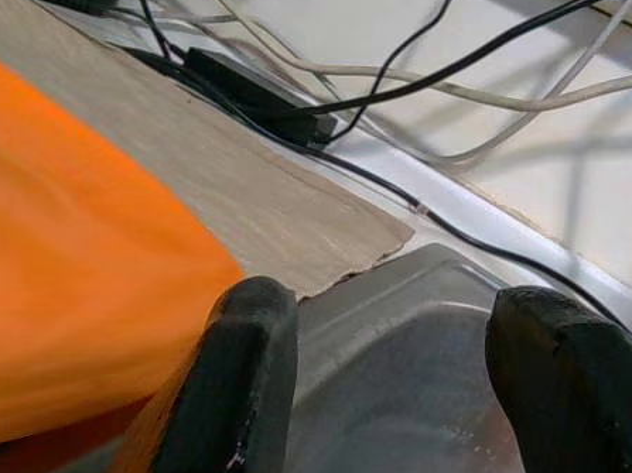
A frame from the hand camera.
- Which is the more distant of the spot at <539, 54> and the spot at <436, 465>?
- The spot at <539, 54> is more distant.
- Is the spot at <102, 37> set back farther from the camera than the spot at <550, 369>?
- yes
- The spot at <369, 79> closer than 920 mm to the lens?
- yes
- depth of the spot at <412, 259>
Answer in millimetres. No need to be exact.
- I'd estimate 358 mm.
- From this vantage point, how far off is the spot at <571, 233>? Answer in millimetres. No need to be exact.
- Depth: 449 mm.
